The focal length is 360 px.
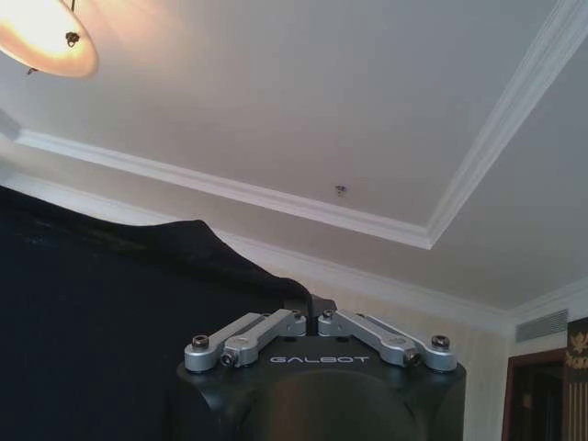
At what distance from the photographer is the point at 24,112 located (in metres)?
3.057

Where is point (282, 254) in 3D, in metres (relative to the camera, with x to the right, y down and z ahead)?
(-0.075, 0.320, 3.733)

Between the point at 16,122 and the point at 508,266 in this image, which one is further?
the point at 16,122

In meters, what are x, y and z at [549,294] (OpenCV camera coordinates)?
(1.925, 0.528, 2.637)

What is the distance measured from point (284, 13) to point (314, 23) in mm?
129

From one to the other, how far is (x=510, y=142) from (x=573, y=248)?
1010 mm

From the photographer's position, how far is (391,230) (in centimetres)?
269.6

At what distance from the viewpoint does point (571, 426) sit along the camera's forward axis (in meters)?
2.109

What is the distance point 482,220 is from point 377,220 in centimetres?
78.1

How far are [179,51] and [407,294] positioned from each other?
2.812m

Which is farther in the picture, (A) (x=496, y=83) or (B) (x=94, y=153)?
(B) (x=94, y=153)

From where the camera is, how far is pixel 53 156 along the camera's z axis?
3455 millimetres

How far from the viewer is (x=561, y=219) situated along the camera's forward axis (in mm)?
1850

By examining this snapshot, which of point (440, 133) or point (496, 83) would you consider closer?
point (496, 83)

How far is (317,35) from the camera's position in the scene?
4.846 feet

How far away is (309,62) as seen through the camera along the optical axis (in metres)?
1.612

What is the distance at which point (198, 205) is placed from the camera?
3.357 metres

